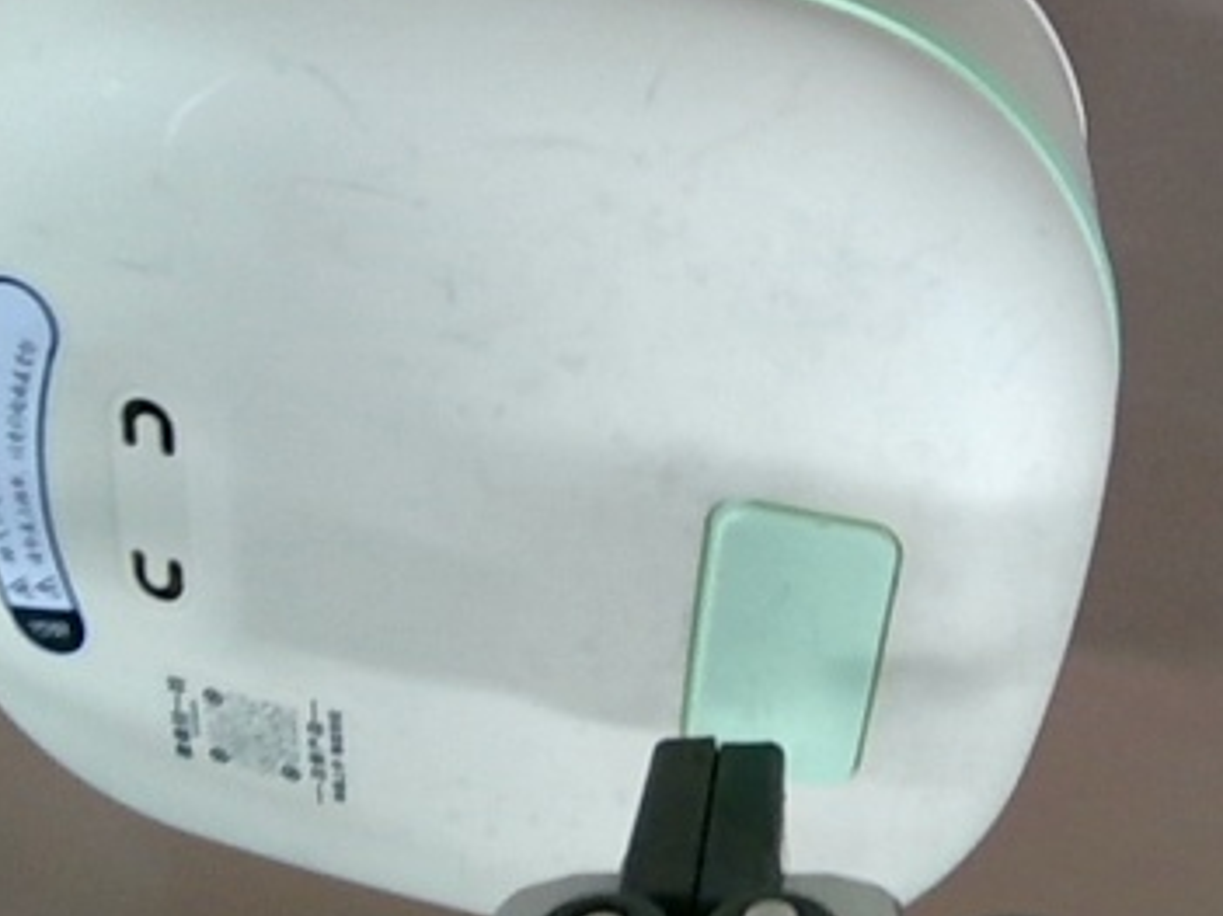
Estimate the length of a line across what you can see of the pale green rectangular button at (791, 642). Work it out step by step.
Real size ≈ 2.7 cm
Endpoints: (695, 623), (880, 660)
Apparent size = √((880 − 695)² + (660 − 623)²) = 189 px
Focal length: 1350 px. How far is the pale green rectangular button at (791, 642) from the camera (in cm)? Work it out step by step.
Depth = focal length × real size ÷ apparent size = 1350 × 2.7 ÷ 189 = 19.3 cm
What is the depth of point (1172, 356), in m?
0.35
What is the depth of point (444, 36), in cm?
16.8
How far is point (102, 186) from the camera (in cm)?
17.7
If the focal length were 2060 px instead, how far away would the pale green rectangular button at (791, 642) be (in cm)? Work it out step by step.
Depth = focal length × real size ÷ apparent size = 2060 × 2.7 ÷ 189 = 29.4 cm
